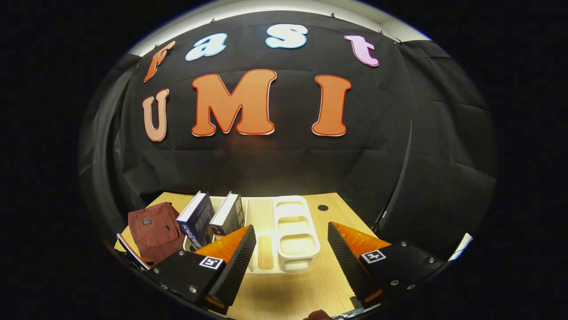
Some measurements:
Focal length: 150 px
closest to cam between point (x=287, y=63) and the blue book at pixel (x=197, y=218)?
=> the blue book at pixel (x=197, y=218)
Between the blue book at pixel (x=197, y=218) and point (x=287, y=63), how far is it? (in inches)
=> 28.0 in
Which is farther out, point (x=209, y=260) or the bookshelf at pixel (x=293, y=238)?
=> the bookshelf at pixel (x=293, y=238)
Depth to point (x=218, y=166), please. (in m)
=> 0.634 m
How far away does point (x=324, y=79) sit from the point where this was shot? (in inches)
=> 20.0 in
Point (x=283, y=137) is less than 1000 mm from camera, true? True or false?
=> true
